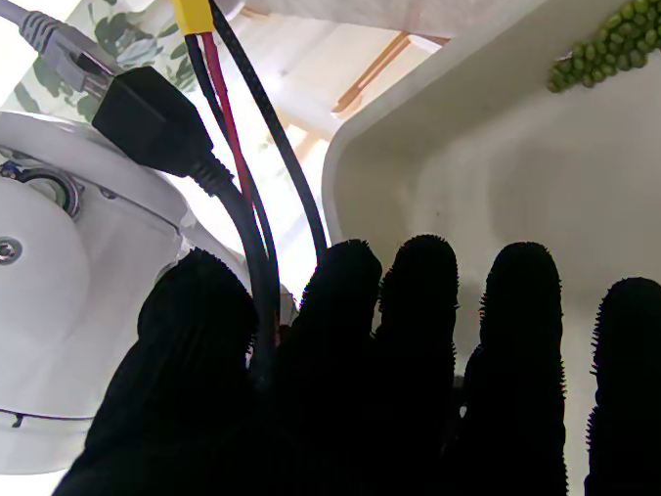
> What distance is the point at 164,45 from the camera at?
About 40.3 inches.
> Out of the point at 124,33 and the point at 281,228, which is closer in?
The point at 281,228.
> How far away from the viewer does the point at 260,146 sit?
About 30.0 inches.
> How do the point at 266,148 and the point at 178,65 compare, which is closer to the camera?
The point at 266,148.
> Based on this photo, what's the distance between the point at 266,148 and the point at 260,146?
About 0.5 inches.
